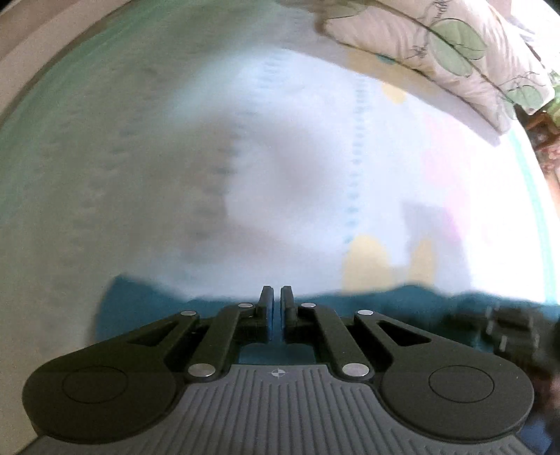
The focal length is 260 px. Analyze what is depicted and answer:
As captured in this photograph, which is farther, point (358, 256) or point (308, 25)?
point (308, 25)

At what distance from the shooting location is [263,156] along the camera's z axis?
0.933 ft

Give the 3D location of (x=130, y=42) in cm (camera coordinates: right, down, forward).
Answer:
(-28.8, -36.5, 33.6)

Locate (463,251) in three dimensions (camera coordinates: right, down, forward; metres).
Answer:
(0.255, 0.024, 0.301)

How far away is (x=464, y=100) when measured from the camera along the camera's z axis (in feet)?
1.574

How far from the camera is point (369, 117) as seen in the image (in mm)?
358

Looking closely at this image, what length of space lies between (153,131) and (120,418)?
317 millimetres

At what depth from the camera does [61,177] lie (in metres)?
0.229

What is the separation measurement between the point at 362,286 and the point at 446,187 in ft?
0.757

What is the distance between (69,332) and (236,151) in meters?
0.262

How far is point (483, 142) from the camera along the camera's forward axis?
446 mm

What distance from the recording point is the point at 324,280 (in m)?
0.241

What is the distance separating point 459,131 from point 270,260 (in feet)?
1.618

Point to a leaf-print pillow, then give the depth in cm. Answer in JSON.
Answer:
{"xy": [437, 45], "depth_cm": 36.8}

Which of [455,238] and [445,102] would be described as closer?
[455,238]

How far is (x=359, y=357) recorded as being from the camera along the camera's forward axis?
0.207 ft

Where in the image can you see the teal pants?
(146, 308)

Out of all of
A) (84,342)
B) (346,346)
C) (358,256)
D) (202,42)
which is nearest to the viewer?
(346,346)

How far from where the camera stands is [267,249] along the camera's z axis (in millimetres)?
241
